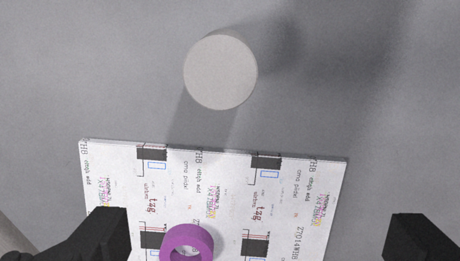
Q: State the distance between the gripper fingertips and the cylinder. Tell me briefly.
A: The cylinder sits 0.109 m from the gripper's fingertips.
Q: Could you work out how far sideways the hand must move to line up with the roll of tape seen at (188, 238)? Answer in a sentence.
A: The left/right displacement of the roll of tape relative to the tool tip is 0.053 m left.
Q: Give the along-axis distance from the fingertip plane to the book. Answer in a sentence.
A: Only counting the approach direction, the book is forward of the fingertip plane by 0.159 m.
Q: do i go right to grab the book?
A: No
